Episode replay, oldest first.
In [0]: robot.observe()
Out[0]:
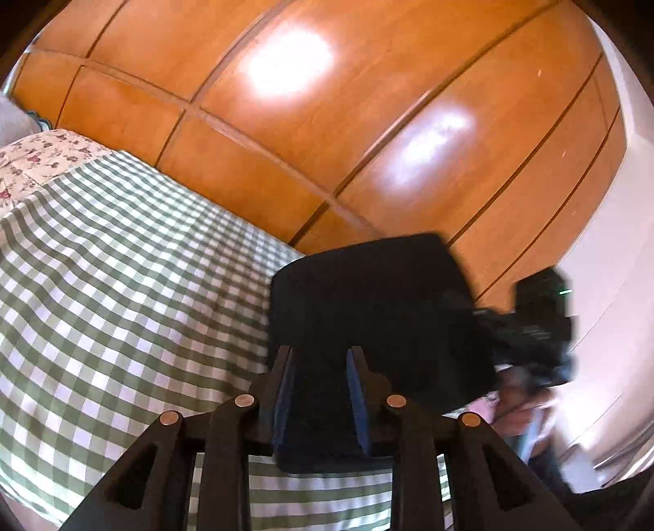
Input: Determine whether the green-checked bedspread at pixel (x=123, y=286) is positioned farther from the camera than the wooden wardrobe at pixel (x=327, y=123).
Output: nope
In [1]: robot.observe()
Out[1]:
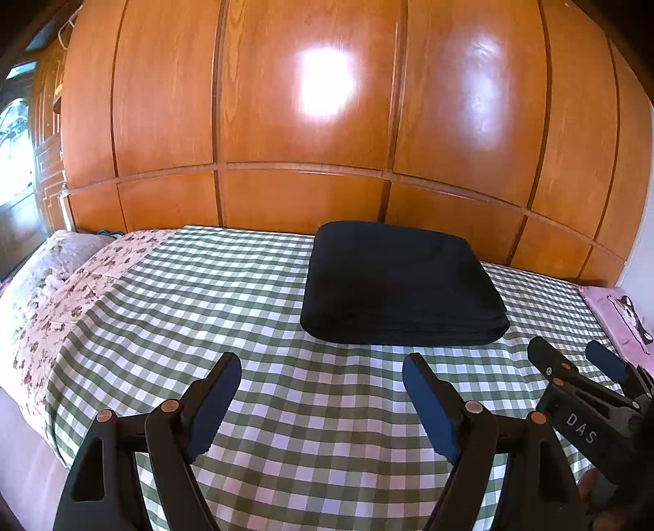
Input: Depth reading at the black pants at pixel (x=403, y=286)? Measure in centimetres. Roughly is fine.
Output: approx. 31 cm
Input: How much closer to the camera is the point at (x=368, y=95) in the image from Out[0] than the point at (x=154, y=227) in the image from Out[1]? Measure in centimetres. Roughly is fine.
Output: 19 cm
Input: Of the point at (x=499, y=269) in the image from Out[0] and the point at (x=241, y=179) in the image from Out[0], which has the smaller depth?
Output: the point at (x=241, y=179) in the image from Out[0]
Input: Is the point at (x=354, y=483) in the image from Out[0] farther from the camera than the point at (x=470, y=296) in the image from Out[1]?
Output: nope
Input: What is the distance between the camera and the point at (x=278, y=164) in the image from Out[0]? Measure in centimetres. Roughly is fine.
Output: approx. 47 cm
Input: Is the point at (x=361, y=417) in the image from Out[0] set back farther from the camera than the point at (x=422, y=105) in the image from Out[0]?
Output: nope
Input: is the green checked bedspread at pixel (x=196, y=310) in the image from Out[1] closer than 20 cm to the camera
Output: nope
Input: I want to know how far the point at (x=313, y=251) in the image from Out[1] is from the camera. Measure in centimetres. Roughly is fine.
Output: approx. 36 cm
